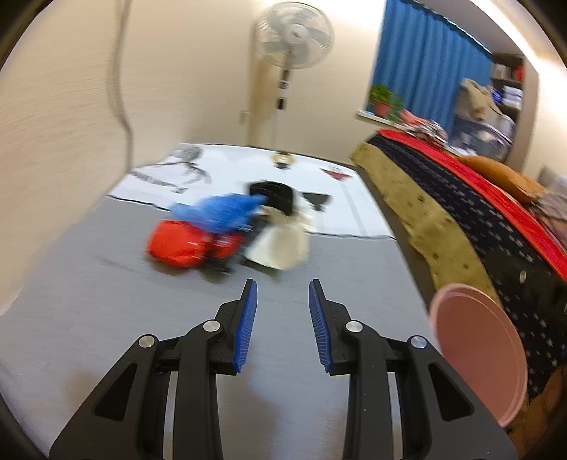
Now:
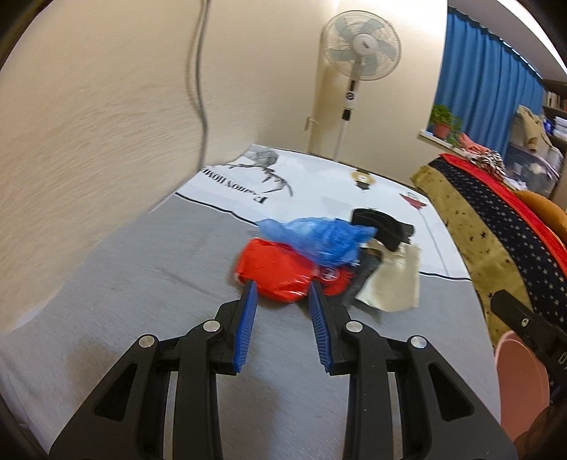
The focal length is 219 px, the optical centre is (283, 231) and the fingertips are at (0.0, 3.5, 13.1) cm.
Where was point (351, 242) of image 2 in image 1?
[240, 210]
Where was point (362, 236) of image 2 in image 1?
[252, 204]
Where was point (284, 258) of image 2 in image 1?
[182, 232]
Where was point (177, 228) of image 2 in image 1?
[108, 223]
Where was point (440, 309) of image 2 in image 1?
[353, 268]
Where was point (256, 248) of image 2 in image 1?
[163, 227]
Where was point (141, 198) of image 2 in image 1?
[80, 202]
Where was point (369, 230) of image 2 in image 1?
[258, 199]
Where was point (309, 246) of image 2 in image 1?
[202, 218]
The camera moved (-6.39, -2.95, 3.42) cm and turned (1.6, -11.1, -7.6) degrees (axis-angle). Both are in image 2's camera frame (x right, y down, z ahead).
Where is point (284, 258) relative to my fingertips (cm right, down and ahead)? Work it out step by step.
Same point in image 1: (182, 232)
Lens distortion: too large to triangulate
Depth by eye ≈ 19.8 cm
Right of the camera = (x - centre x) × depth / focal length = (284 - 283) × 19.8 / 219 = 0.1 cm
Down from the camera = (y - centre y) × depth / focal length = (258 - 231) × 19.8 / 219 = 2.4 cm
From the fingertips = (right, down, depth) - fingertips = (0.1, 2.4, 19.8) - (0.0, 3.5, 13.1) = (0.1, -1.1, 6.7) cm
If I closed now, would that point be between the fingertips? no
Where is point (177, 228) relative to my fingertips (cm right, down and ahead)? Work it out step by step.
Same point in image 1: (108, 223)
Lens distortion: too large to triangulate
Depth by eye ≈ 24.5 cm
Right of the camera ≈ -13.0 cm
Down from the camera ≈ -0.4 cm
From the fingertips = (right, down, depth) - fingertips = (-13.0, -0.4, 24.5) - (0.0, 3.5, 13.1) = (-13.0, -3.9, 11.4) cm
If I closed now, would that point be between the fingertips? no
